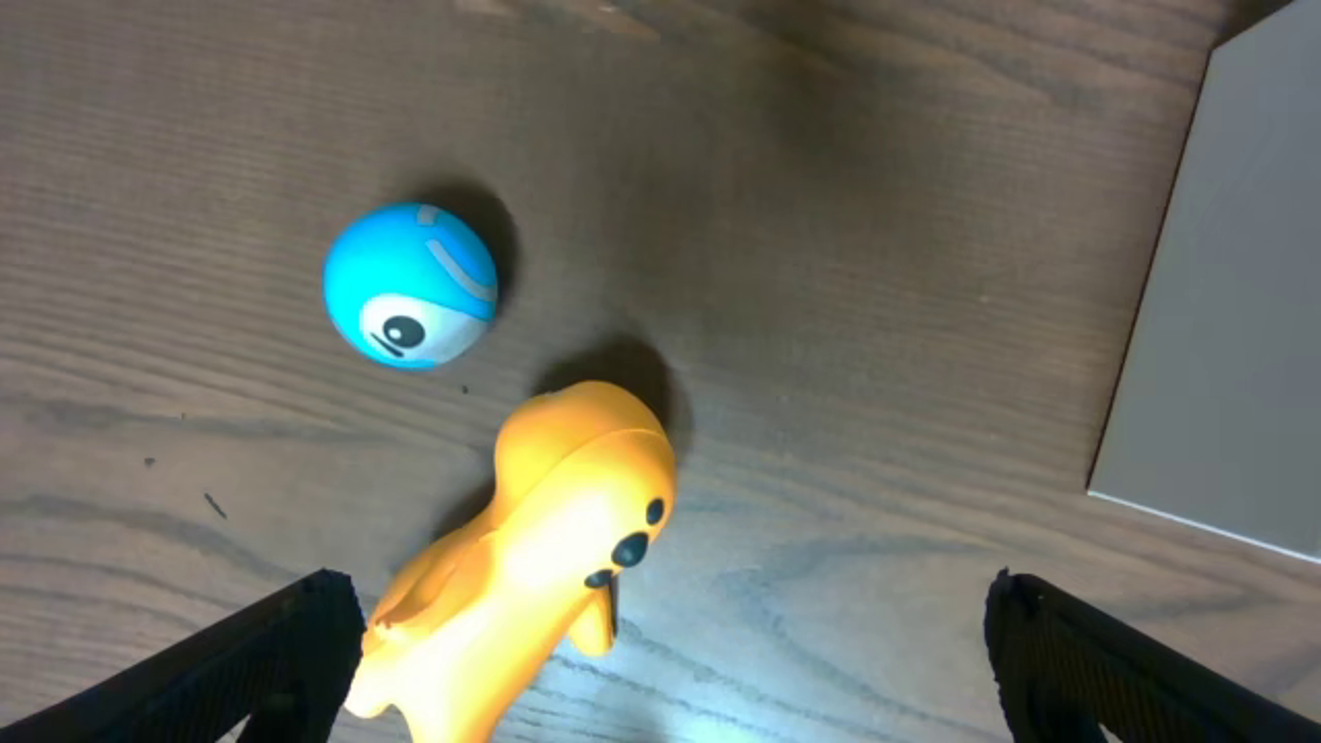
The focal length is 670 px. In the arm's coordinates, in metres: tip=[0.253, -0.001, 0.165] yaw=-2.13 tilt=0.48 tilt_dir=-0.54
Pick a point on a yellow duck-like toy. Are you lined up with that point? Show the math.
Yellow duck-like toy: pixel (506, 587)
Spot straight below the gripper: (666, 486)
Gap right in the image ≈ -0.049 m
Gap up in the image ≈ -0.031 m
Image right, in the arm's axes = (cos(yaw), sin(yaw)) = (cos(-2.13), sin(-2.13)) = (-0.531, -0.848)
Image up, in the arm's axes = (-sin(yaw), cos(yaw)) = (0.848, -0.531)
Move = gap right × image right + gap up × image up = -0.049 × (-0.531, -0.848) + (-0.031) × (0.848, -0.531) = (0.000, 0.058) m
Target = tip + move = (0.253, -0.001) + (0.000, 0.058) = (0.253, 0.057) m
Distance to move = √(0.000² + 0.058²) = 0.058 m
Lined up (within 0.02 m)? 0.058 ≥ 0.02, so no
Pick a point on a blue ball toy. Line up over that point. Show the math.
Blue ball toy: pixel (409, 267)
Spot straight below the gripper: (666, 486)
Gap right in the image ≈ -0.084 m
Gap up in the image ≈ 0.070 m
Image right, in the arm's axes = (cos(yaw), sin(yaw)) = (cos(-2.13), sin(-2.13)) = (-0.531, -0.848)
Image up, in the arm's axes = (-sin(yaw), cos(yaw)) = (0.848, -0.531)
Move = gap right × image right + gap up × image up = -0.084 × (-0.531, -0.848) + 0.070 × (0.848, -0.531) = (0.104, 0.034) m
Target = tip + move = (0.253, -0.001) + (0.104, 0.034) = (0.357, 0.033) m
Distance to move = √(0.104² + 0.034²) = 0.109 m
Lined up before moving (within 0.02 m)? 0.109 ≥ 0.02, so no
